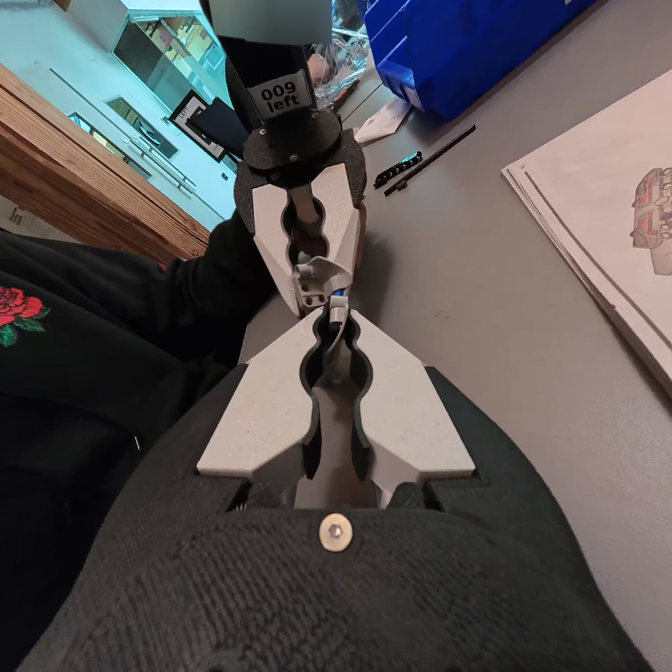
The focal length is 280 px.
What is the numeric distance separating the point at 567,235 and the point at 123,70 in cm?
586.4

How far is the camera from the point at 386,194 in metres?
0.299

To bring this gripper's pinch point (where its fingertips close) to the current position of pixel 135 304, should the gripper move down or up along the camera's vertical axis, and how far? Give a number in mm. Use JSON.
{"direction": "up", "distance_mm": 25}

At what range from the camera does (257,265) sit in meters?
0.325

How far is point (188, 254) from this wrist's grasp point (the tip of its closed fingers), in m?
0.769

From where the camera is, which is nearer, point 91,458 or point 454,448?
point 454,448

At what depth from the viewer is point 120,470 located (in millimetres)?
243

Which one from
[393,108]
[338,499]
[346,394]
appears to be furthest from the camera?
[393,108]

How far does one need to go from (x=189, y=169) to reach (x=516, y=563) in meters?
5.016

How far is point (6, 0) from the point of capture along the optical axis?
278.0 centimetres

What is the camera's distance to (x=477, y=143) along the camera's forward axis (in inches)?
9.68

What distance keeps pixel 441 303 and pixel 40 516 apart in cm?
31.0

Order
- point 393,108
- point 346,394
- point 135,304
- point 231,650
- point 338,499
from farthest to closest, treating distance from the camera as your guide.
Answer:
1. point 393,108
2. point 135,304
3. point 346,394
4. point 338,499
5. point 231,650

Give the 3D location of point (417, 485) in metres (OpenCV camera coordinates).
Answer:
(0.018, 0.032, 0.061)

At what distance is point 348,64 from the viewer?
2.415 ft

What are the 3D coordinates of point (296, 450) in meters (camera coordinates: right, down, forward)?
(-0.009, 0.028, 0.069)

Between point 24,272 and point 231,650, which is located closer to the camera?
point 231,650

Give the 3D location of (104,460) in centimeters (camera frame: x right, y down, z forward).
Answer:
(-19.7, 10.6, 23.9)

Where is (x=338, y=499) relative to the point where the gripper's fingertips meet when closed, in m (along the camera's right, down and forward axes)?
(0.001, 0.105, 0.004)

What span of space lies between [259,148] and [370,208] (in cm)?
14.2

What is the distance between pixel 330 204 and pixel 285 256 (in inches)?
1.82

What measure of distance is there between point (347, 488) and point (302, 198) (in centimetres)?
20.1

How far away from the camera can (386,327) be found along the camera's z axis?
20.1 cm

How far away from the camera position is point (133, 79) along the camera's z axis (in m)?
3.860

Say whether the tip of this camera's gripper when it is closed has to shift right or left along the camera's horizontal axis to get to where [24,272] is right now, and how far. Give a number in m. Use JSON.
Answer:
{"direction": "left", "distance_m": 0.313}

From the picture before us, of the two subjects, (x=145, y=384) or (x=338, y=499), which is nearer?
(x=338, y=499)

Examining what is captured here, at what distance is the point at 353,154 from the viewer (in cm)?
19.2
